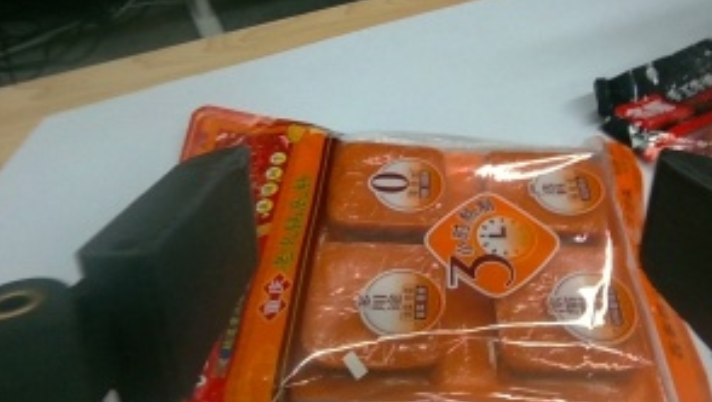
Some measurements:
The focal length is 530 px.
Q1. whether the spot at pixel (374, 371) is farther from the viewer than the spot at pixel (296, 1)
A1. no

Q2. Distance from camera to the spot at pixel (529, 354) minus distance to the spot at pixel (672, 262): what is it?
A2. ~11.3 centimetres

Q3. Estimate the camera's range to the spot at pixel (594, 199).
A3. ~24.6 centimetres

Q4. The spot at pixel (122, 175) is how far from the camera?
A4. ~30.7 centimetres

Q5. How far is the spot at pixel (529, 204) from where the picture was taken?
A5. ~24.9 centimetres

